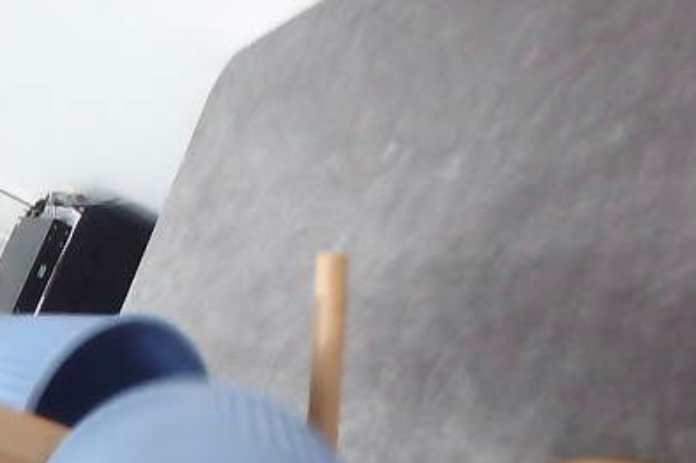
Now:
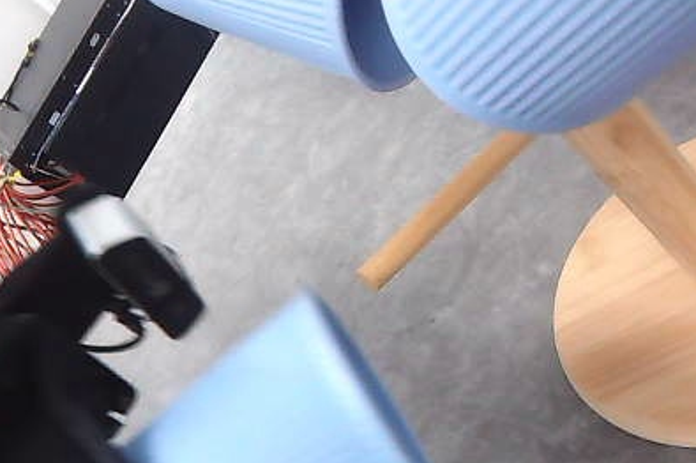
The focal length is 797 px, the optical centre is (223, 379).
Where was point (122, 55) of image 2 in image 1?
[70, 280]
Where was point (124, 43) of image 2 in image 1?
[70, 268]
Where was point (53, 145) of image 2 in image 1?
hidden
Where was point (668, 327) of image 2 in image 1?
out of view
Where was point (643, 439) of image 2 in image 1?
out of view
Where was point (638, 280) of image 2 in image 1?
out of view
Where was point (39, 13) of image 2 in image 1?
out of view
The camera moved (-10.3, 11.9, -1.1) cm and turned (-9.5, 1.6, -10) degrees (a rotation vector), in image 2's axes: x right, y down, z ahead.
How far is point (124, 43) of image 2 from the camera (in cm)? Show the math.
Same point in image 1: (70, 268)
Lens distortion: small
With the camera's turn undone = (70, 268) rotated by (9.5, -1.6, 10) degrees = (75, 100)
Disparity in y = 100 − 43 = 57 px
Pixels from centre = 100 − 379 = -279 px
Depth = (focal length × move down − pixels from centre × move ahead) / disparity = (797 × 11.9 − (-279) × (-1.1)) / 57 = (9484.3 − 306.9) / 57 = 9177.4 / 57 = 161.0 cm
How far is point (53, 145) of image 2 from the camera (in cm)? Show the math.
Same point in image 1: hidden, so can't triangulate
Depth by eye ≈ 167.0 cm
